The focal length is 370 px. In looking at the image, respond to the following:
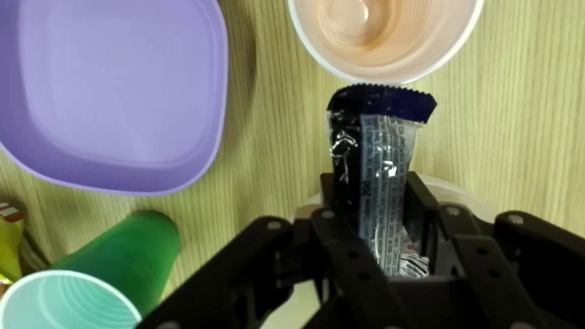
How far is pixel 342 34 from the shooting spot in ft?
0.932

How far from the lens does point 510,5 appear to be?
0.274m

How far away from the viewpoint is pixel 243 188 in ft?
1.077

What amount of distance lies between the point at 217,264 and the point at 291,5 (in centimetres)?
12.4

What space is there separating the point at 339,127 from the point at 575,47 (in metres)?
0.254

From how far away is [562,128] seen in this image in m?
0.302

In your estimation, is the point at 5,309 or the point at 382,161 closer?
the point at 382,161

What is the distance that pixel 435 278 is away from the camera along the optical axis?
9.5 centimetres

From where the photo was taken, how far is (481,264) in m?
0.089

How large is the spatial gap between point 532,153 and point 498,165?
2.9 centimetres

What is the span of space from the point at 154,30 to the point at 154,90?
47 mm

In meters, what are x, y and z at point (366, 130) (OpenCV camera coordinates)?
(0.030, -0.014, 0.146)

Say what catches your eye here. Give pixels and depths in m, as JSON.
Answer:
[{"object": "long wrapped bar", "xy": [388, 156], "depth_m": 0.149}]

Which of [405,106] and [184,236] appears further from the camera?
[184,236]

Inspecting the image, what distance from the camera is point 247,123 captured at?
310mm

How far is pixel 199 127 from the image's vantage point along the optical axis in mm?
308

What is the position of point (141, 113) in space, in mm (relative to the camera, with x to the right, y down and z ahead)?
(-125, -42, 307)

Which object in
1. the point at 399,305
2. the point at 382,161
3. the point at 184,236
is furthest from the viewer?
the point at 184,236
